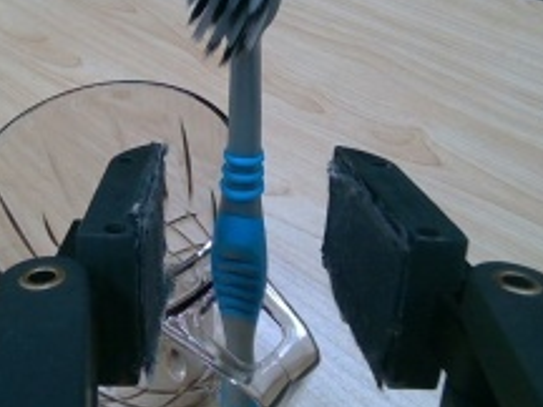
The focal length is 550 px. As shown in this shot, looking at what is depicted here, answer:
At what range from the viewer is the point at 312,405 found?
0.677 feet

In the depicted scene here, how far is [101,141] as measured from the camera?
179mm

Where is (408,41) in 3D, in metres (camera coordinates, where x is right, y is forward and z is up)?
(0.084, 0.348, 0.101)

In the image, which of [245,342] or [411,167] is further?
[411,167]

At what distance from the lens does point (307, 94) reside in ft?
1.040

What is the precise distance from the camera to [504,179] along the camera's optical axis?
27.8cm

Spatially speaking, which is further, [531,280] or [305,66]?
[305,66]

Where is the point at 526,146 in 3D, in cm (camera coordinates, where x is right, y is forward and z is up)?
(12.8, 29.3, 2.9)

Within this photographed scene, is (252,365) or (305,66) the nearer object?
(252,365)

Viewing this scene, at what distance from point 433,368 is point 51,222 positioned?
141mm

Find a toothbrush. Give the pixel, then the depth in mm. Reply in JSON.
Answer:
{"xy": [237, 162], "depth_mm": 105}

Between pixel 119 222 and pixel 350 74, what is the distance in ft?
0.897

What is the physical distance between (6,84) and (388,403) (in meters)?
0.277

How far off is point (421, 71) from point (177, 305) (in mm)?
248

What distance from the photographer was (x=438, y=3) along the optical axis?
37.5 centimetres

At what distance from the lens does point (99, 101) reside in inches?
6.56

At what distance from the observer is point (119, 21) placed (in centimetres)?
36.3

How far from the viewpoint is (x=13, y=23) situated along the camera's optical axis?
362 millimetres
